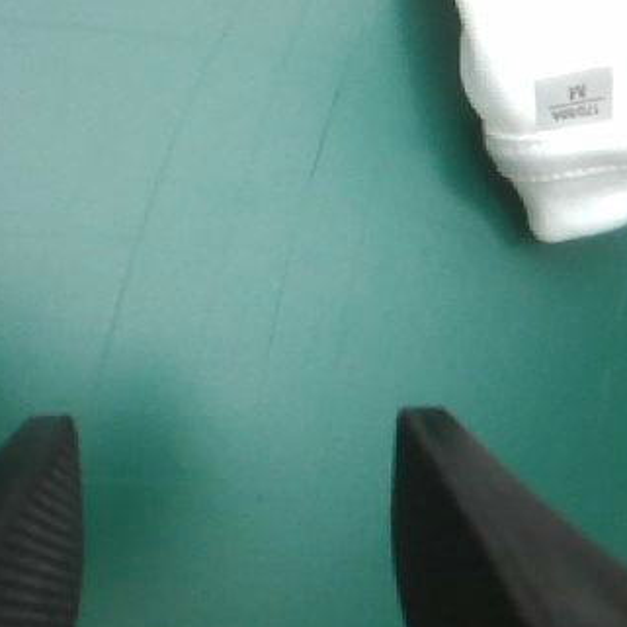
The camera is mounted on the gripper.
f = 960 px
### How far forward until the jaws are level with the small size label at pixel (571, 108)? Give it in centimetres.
11 centimetres

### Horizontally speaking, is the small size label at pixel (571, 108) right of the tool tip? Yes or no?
yes

